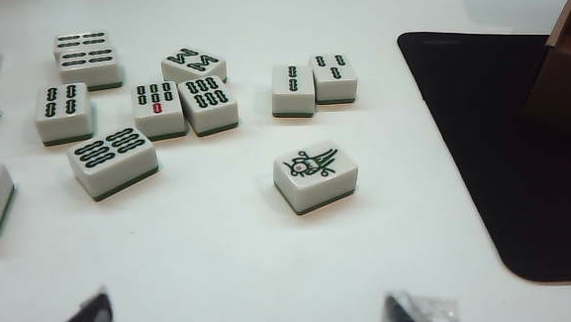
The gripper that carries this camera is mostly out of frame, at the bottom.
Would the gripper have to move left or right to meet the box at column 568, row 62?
Right
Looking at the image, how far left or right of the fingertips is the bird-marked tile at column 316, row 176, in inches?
1 inch right
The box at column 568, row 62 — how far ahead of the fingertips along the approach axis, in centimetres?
Around 23 centimetres
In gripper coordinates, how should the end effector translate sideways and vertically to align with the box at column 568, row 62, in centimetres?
Right: 20 centimetres and down: 3 centimetres
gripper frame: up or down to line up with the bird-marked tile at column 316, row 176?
Down
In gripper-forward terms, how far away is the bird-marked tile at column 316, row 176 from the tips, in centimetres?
Around 16 centimetres
